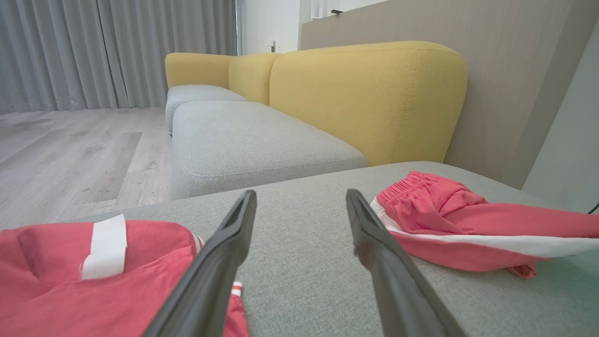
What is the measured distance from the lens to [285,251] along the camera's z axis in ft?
0.802

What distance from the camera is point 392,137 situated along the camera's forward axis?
2.324 feet

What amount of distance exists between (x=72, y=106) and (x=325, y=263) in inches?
145.57

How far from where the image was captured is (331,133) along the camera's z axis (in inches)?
37.44

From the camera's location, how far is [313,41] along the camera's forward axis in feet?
5.093

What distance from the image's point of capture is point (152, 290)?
16.6cm

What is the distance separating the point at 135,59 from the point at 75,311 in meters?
3.523

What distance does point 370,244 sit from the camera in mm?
80

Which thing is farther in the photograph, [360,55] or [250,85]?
[250,85]

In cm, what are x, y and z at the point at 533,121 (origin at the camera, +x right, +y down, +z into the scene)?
(71.3, -17.7, 66.5)

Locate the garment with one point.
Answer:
(468, 225)

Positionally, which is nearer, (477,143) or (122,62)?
(477,143)

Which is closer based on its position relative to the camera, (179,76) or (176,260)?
(176,260)

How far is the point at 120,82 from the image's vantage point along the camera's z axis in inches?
106.88

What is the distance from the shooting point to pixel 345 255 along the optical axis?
0.243m

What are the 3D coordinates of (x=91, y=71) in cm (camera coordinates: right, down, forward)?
(-242.8, -125.9, 253.7)

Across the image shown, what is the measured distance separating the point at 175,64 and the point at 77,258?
2690mm

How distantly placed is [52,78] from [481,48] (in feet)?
12.524
